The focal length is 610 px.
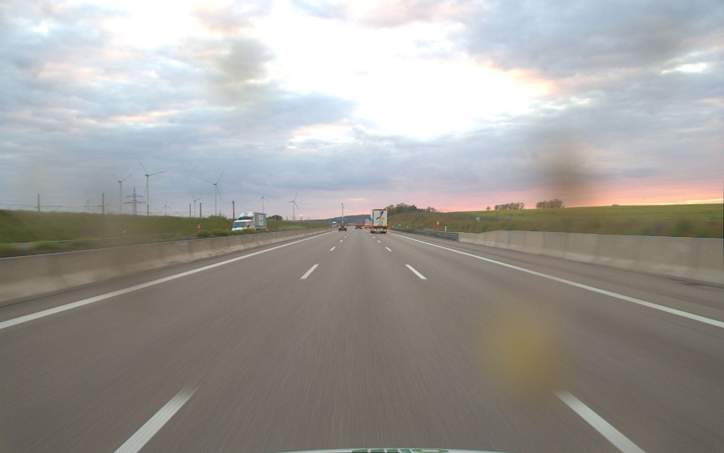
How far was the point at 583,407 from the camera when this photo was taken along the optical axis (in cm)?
511

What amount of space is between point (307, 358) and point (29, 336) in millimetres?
3850

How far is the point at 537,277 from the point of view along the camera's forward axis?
17.5m

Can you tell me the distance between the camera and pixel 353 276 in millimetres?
17435

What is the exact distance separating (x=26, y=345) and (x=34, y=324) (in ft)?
5.34

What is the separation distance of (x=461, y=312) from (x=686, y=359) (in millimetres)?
4069

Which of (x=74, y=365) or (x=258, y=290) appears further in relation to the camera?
(x=258, y=290)

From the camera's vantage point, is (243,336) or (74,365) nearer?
(74,365)

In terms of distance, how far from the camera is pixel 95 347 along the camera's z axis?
285 inches

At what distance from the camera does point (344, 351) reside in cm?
716

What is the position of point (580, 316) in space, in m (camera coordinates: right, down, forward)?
(3.49, 1.47, 9.97)

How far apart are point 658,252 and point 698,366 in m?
13.8

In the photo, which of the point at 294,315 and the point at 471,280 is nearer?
the point at 294,315

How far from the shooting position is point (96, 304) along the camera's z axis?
1099 cm

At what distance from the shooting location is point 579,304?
1161 cm

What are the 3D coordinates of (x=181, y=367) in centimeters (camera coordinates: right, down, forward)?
(-195, 143, 634)

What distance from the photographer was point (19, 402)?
16.5 feet

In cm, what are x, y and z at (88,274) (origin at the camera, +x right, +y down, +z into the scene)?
(-661, 115, 1440)

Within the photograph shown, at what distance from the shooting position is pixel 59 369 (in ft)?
20.4

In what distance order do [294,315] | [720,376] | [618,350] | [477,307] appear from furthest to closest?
1. [477,307]
2. [294,315]
3. [618,350]
4. [720,376]

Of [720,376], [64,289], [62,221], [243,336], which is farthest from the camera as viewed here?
[62,221]

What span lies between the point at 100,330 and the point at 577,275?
13.8m

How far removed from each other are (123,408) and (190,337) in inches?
121
